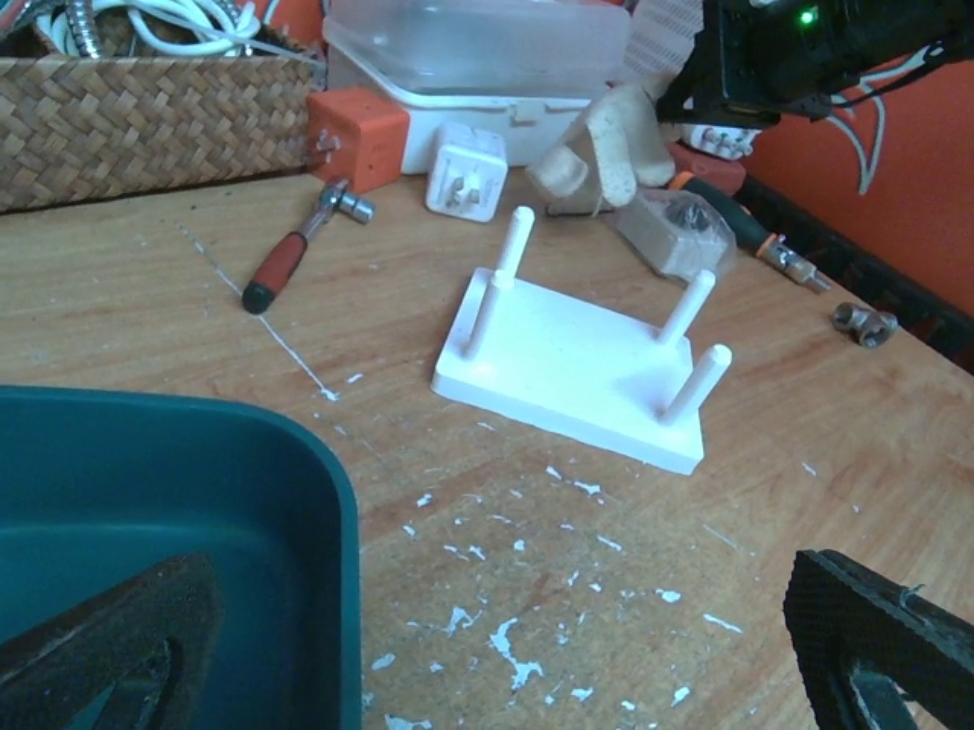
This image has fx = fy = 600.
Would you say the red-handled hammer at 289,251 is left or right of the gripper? Left, no doubt.
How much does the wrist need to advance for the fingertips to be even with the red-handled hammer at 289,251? It's 28.6 cm.
